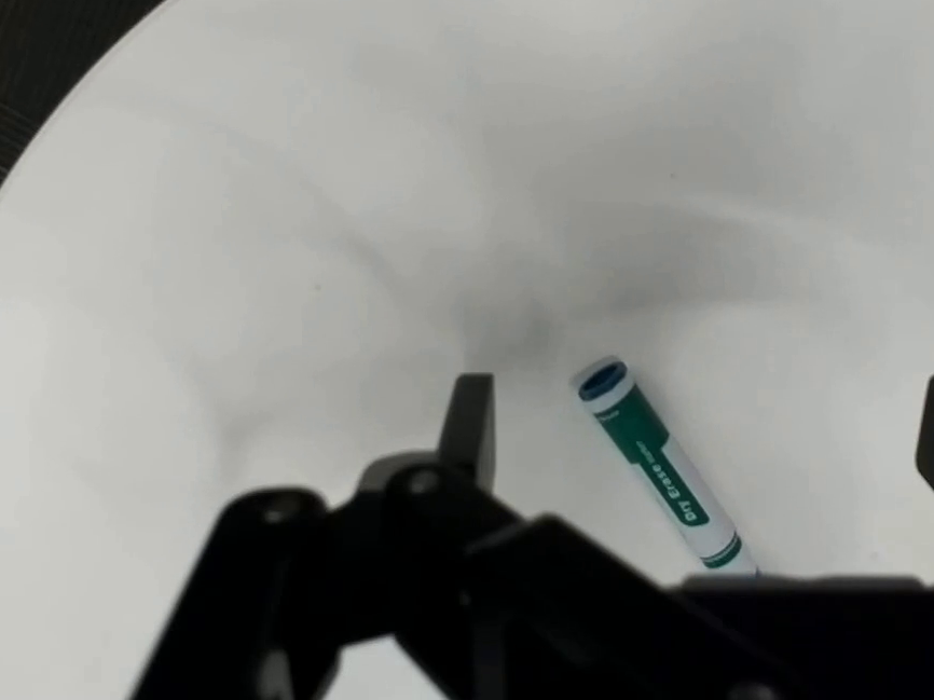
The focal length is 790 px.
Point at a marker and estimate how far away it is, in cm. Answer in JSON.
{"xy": [659, 462], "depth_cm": 29.4}
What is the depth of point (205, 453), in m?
0.312
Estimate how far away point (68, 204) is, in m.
0.284
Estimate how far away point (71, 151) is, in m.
0.279
